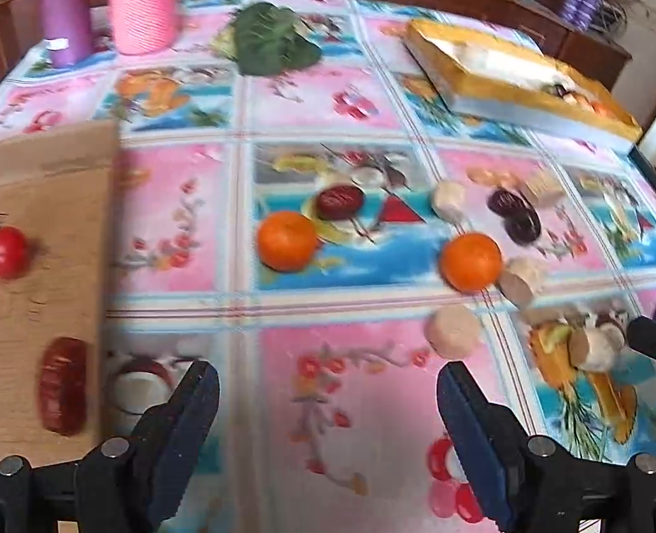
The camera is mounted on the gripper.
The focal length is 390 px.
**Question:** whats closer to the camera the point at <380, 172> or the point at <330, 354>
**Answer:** The point at <330, 354>

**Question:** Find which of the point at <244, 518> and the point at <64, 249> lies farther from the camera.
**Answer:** The point at <64, 249>

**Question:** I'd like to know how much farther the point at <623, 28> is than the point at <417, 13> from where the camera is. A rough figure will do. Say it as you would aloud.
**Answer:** Twenty-three inches

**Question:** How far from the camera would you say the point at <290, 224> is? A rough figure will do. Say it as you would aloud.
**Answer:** Eight inches

